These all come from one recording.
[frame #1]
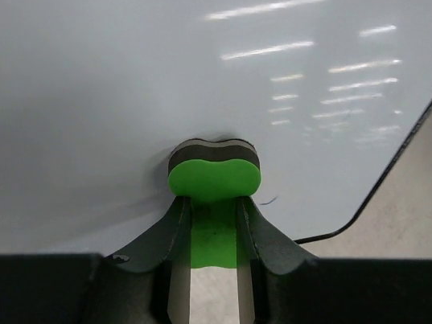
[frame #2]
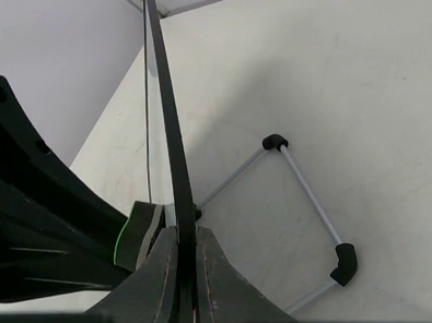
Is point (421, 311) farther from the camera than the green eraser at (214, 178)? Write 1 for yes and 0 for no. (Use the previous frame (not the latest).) 0
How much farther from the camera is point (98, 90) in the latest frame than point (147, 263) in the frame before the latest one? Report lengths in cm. 78.6 cm
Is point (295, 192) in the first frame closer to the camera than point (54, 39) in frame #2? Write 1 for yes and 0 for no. 1
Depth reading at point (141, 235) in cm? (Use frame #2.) approximately 20.4 cm
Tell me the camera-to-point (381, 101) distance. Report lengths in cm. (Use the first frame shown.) approximately 15.5 cm
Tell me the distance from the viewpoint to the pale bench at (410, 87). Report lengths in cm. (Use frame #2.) approximately 29.9 cm
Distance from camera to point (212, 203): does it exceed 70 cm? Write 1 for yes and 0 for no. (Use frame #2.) 0
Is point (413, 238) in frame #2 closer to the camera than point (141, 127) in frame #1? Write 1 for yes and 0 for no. 0
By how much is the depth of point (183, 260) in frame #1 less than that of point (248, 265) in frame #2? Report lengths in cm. 21.8 cm
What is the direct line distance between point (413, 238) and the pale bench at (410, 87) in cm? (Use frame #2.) approximately 11.1 cm
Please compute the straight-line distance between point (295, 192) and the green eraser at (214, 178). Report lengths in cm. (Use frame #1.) approximately 6.4 cm
